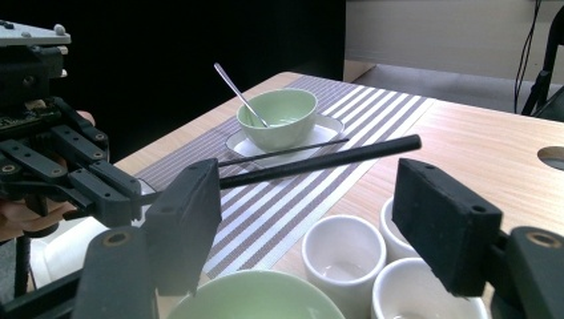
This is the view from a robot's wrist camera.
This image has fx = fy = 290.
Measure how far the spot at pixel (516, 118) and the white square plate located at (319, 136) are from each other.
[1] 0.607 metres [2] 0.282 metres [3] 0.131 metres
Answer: [2] 0.282 metres
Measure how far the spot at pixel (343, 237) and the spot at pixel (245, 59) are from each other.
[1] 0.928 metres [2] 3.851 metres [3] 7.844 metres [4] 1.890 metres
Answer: [1] 0.928 metres
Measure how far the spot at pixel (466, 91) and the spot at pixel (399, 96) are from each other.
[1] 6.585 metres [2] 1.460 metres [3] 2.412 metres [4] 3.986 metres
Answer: [2] 1.460 metres
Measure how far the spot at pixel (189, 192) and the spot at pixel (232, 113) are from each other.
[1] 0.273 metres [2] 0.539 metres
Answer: [2] 0.539 metres
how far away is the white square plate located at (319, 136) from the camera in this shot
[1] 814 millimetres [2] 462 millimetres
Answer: [2] 462 millimetres
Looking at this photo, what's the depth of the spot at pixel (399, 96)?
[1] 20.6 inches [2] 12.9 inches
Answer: [1] 20.6 inches
